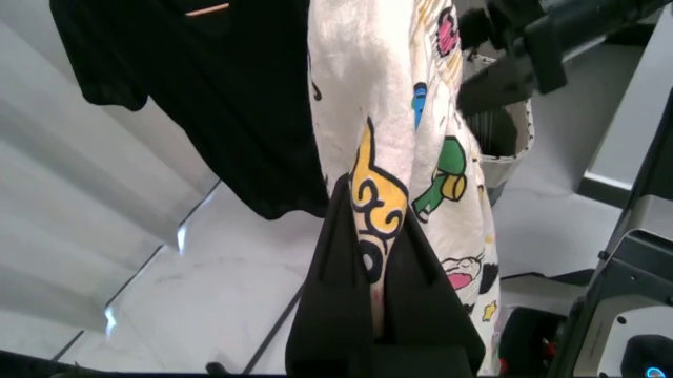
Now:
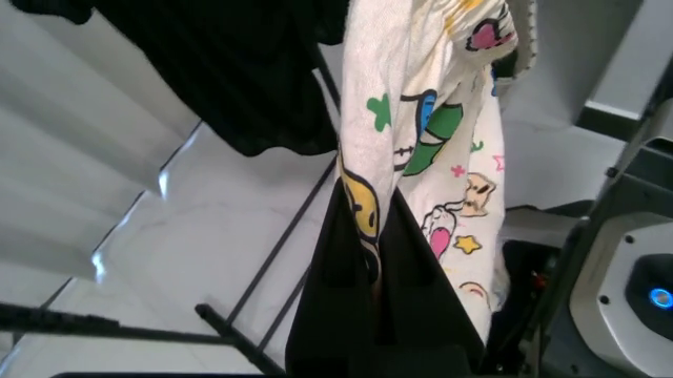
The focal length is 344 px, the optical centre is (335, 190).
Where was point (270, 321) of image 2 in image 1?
out of view
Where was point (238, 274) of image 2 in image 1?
[250, 332]
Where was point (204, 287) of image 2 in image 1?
[215, 341]
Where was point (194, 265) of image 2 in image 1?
[206, 321]
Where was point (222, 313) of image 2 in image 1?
[232, 372]
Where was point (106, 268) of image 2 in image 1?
[118, 320]
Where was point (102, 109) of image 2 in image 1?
[133, 168]
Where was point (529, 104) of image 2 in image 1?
[531, 172]
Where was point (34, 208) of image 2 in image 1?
[59, 260]
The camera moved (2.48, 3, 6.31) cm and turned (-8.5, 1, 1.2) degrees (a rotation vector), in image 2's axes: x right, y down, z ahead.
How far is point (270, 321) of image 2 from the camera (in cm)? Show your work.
Match in image 1: out of view, so can't triangulate
Estimated depth: about 105.2 cm
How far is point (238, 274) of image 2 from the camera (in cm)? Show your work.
Match in image 1: (250, 332)
Lens distortion: small
Corrected for the turn = (250, 332) rotated by (8.5, -1, -1.2) degrees = (250, 277)
Disparity in x = 250 - 238 = 12 px
Pixels from centre = 250 - 335 = -85 px
Depth = (focal length * move right - pixels from centre * move ahead) / disparity = (344 * 2.48 - (-85) * 6.31) / 12 = (853.12 - (-536.35)) / 12 = 1389.47 / 12 = 115.8 cm
